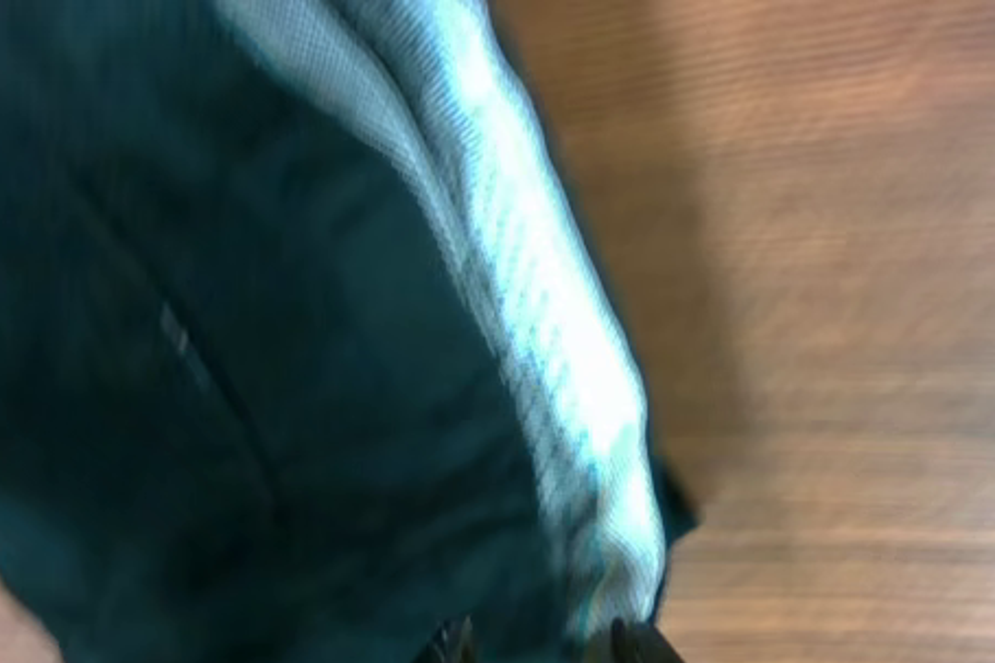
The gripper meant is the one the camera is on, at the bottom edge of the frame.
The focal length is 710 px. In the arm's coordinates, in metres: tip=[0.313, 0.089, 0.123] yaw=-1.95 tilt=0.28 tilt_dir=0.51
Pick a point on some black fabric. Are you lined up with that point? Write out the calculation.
Black fabric: at (189, 403)
Going straight down, the gripper lands at: (655, 398)
Offset right in the picture ≈ -0.172 m
Offset up in the picture ≈ -0.014 m
Picture right, in the arm's axes = (cos(yaw), sin(yaw)) = (cos(-1.95), sin(-1.95)) = (-0.370, -0.929)
Picture up, in the arm's axes = (-sin(yaw), cos(yaw)) = (0.929, -0.370)
Move = offset right × picture right + offset up × picture up = -0.172 × (-0.370, -0.929) + (-0.014) × (0.929, -0.370) = (0.051, 0.165) m
Target = tip + move = (0.313, 0.089) + (0.051, 0.165) = (0.364, 0.254) m
Distance to move = √(0.051² + 0.165²) = 0.173 m
Lined up (within 0.02 m)? 0.173 ≥ 0.02, so no
